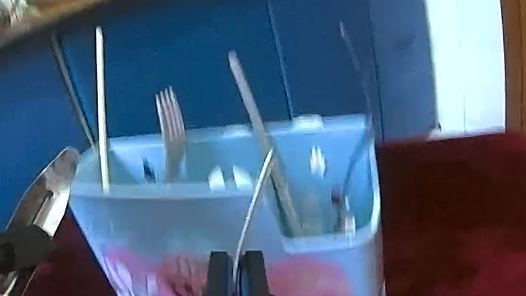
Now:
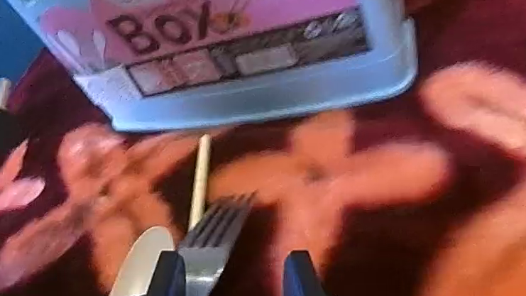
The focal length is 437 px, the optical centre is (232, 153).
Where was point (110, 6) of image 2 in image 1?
[171, 269]
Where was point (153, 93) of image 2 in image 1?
out of view
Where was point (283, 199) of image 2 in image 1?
out of view
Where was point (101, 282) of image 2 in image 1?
out of view
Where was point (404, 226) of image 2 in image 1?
out of view
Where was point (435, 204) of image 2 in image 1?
out of view
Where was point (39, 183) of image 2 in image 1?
out of view
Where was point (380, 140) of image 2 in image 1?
out of view
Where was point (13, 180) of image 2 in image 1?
out of view
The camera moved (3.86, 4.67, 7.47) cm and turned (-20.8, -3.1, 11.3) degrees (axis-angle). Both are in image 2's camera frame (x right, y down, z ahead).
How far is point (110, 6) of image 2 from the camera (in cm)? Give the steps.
Same point in image 1: (171, 269)
Lens distortion: too large to triangulate
Depth ≈ 18.6 cm
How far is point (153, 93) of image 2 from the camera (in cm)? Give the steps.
Same point in image 1: out of view, so can't triangulate
Depth ≈ 23.2 cm
